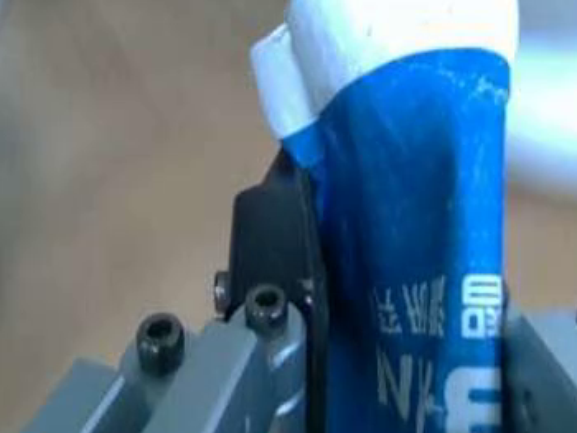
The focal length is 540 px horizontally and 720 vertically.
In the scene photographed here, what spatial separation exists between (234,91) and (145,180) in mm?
100

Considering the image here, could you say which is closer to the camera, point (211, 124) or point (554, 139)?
point (554, 139)

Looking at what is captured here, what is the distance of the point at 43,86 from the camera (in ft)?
1.74

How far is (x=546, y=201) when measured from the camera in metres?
0.39

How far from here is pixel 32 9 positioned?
59.2cm

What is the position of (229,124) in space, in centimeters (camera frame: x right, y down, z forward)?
(-5.1, -6.1, 46.5)

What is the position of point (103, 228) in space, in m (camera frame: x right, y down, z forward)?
(-0.153, 0.007, 0.438)

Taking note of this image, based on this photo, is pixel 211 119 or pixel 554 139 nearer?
pixel 554 139

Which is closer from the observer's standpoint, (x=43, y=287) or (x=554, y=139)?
(x=554, y=139)

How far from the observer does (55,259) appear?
17.00 inches

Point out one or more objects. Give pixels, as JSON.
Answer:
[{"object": "blue-and-white printed wrapper", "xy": [416, 269]}]

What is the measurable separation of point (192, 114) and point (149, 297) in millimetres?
138

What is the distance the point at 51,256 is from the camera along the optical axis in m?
0.43

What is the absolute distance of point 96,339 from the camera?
39.4cm

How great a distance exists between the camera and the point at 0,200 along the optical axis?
47.0 centimetres

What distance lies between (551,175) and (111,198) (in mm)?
349

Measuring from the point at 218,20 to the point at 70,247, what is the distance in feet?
0.72

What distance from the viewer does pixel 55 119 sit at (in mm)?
505
